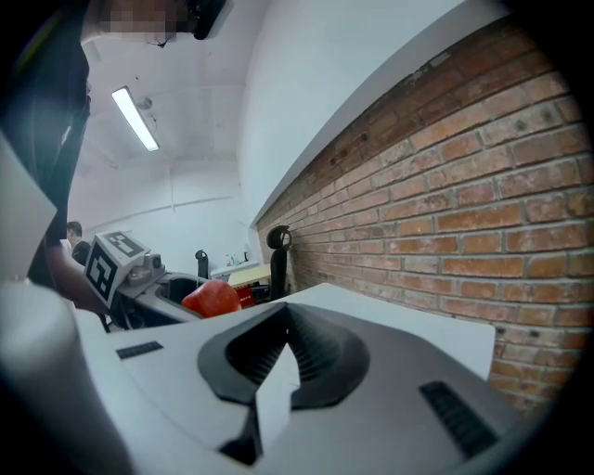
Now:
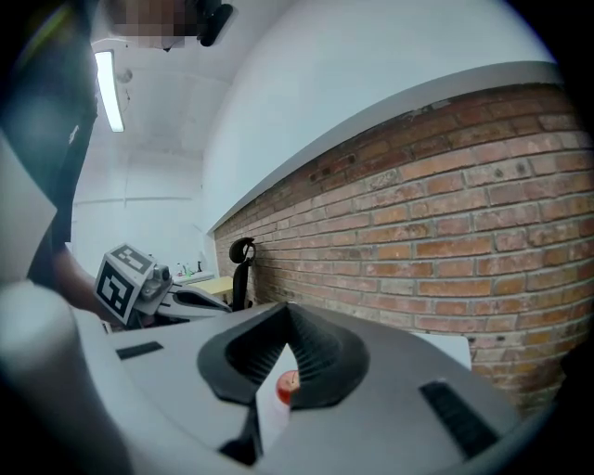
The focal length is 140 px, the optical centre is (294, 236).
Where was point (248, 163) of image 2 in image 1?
[274, 158]
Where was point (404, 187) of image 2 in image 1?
[418, 157]
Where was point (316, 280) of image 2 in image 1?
[345, 260]
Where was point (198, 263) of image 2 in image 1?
[244, 254]
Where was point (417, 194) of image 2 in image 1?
[432, 162]
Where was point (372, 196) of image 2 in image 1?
[389, 171]
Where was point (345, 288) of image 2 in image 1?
[371, 267]
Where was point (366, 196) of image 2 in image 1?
[382, 172]
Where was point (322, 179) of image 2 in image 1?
[341, 161]
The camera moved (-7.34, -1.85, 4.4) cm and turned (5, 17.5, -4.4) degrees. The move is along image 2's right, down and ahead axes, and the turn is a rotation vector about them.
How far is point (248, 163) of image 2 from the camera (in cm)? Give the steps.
In image 1: (274, 158)
Lens distortion: too large to triangulate
Depth ≈ 77.9 cm
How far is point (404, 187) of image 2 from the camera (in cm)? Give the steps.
In image 1: (418, 157)
Lens distortion: too large to triangulate
Depth ≈ 34.5 cm
